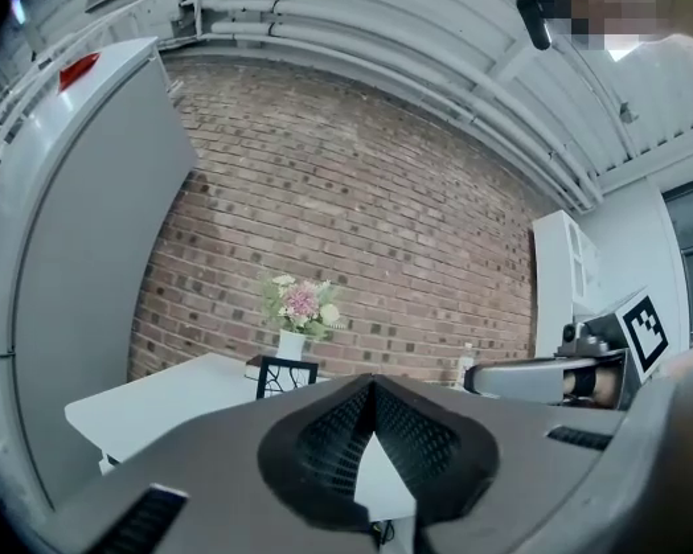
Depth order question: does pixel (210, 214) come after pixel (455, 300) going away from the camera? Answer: no
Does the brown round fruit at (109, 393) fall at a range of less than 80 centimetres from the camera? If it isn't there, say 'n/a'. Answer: n/a
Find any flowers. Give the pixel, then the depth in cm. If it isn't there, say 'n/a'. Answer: (300, 307), 36.6 centimetres
